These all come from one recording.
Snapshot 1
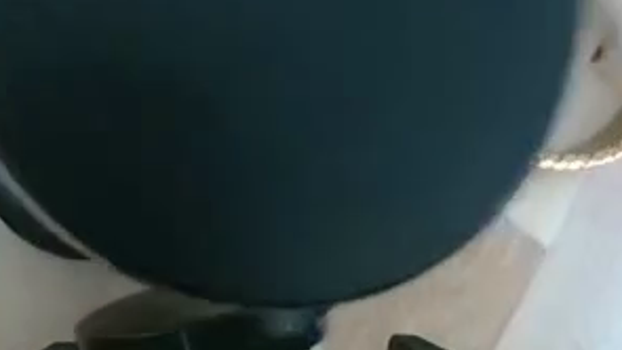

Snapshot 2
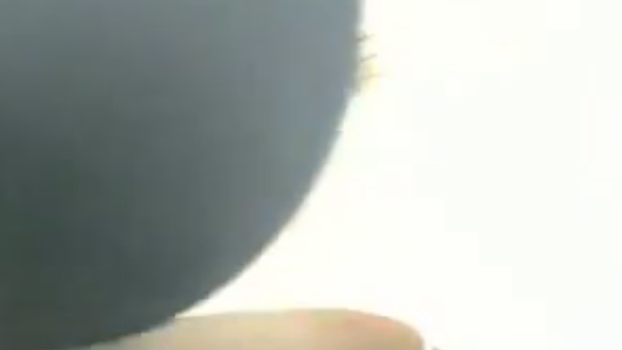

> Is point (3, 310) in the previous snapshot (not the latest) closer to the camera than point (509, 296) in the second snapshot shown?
yes
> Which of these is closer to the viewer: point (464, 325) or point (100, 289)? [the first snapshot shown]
point (100, 289)
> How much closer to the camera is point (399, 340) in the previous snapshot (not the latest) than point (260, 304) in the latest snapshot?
4.3 cm
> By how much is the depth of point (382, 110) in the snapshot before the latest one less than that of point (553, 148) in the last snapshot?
14.1 cm
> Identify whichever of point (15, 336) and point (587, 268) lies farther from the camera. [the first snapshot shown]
point (587, 268)
